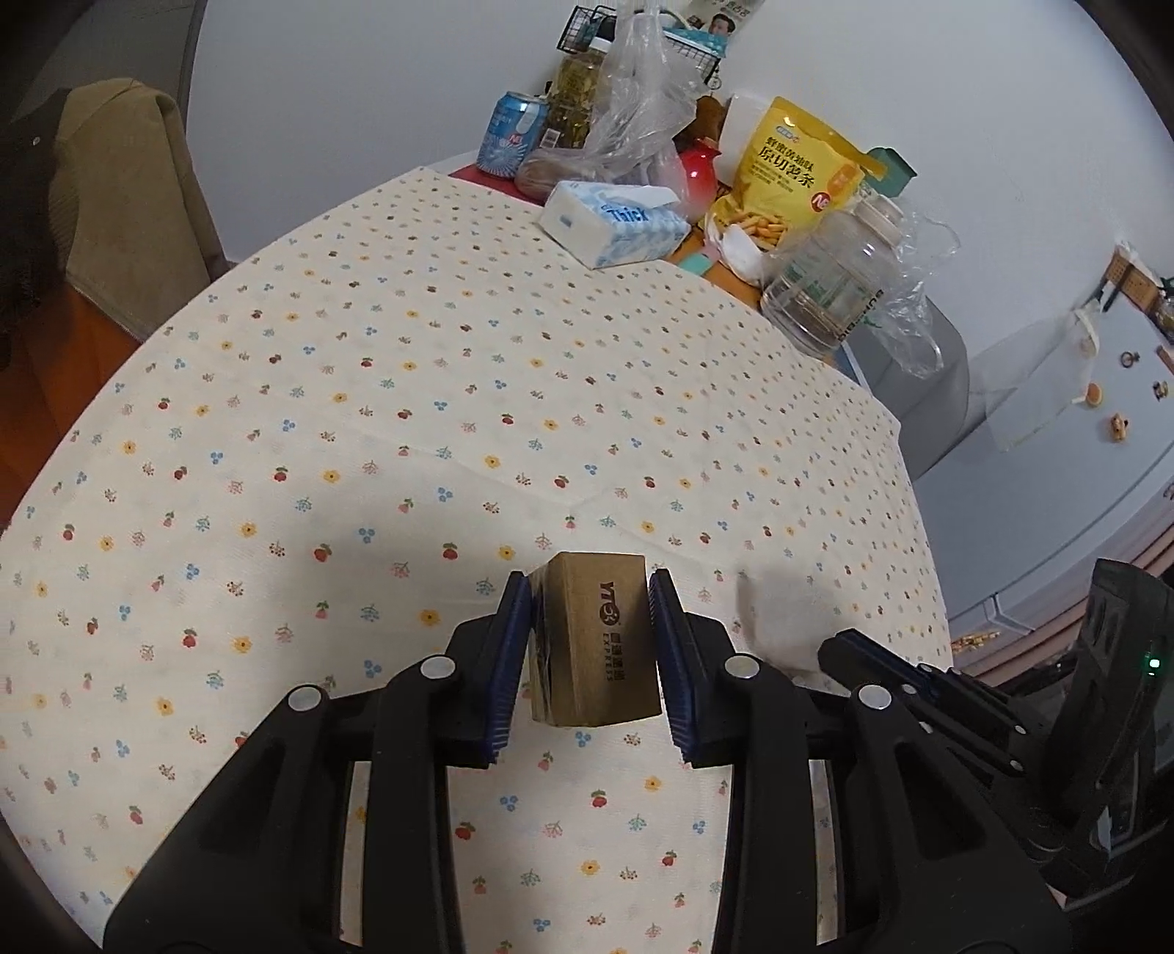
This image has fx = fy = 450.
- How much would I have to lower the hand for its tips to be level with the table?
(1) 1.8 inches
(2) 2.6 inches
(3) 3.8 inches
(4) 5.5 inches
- (2)
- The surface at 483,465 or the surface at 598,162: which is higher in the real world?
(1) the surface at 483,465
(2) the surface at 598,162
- (2)
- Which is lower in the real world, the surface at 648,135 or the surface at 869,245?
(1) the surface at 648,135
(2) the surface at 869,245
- (1)
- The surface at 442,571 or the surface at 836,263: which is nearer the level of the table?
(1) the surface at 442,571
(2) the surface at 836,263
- (1)
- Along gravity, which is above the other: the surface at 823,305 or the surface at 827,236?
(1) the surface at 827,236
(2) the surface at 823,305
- (1)
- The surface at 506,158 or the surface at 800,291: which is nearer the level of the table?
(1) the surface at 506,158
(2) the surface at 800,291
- (1)
